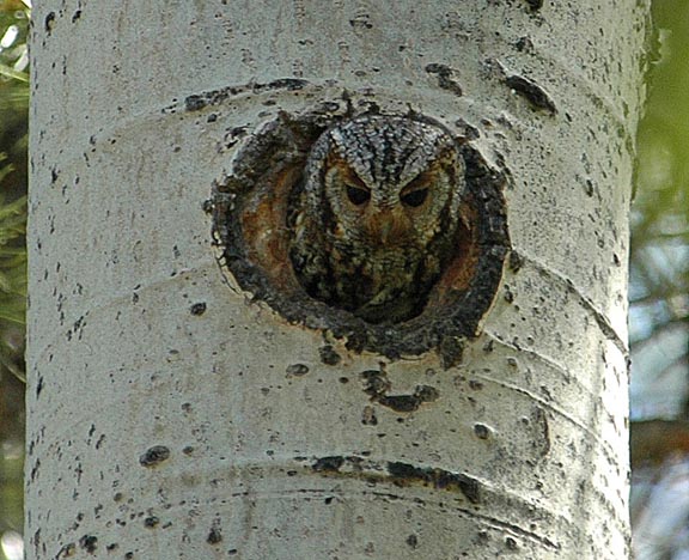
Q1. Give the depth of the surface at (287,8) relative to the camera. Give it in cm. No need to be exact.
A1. It's roughly 84 cm from the lens.

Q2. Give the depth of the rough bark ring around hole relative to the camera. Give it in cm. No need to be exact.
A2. It's roughly 85 cm from the lens.

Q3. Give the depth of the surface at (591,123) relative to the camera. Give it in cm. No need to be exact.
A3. It's roughly 87 cm from the lens.

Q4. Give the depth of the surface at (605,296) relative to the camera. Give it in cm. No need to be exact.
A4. It's roughly 86 cm from the lens.

